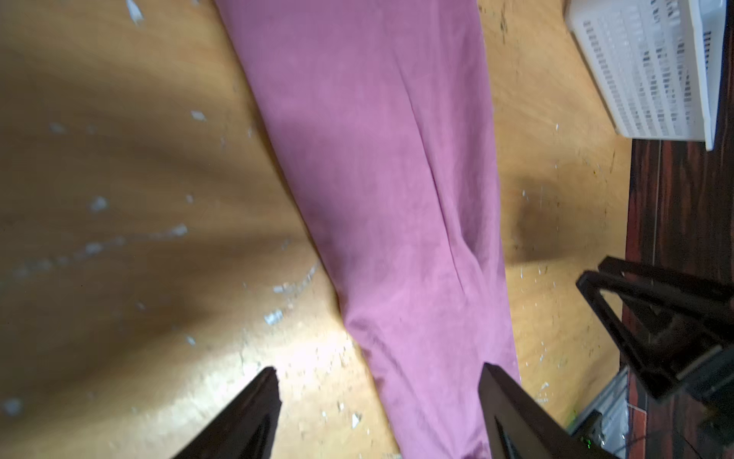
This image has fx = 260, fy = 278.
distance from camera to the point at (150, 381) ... 10.6 centimetres
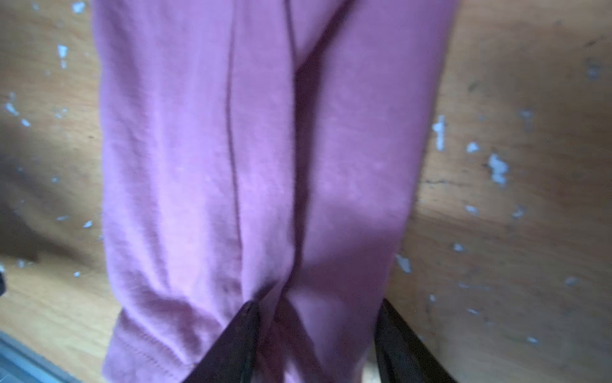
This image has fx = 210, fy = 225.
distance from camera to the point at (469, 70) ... 7.9 centimetres
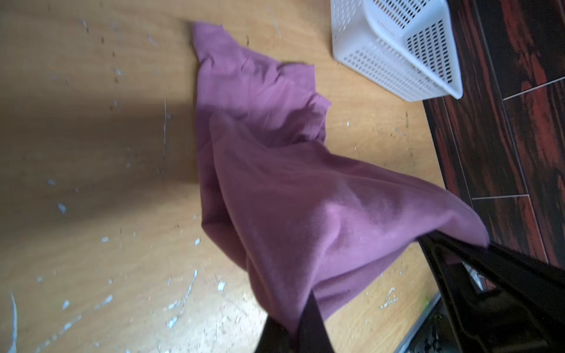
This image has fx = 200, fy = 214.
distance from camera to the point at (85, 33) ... 18.6 centimetres
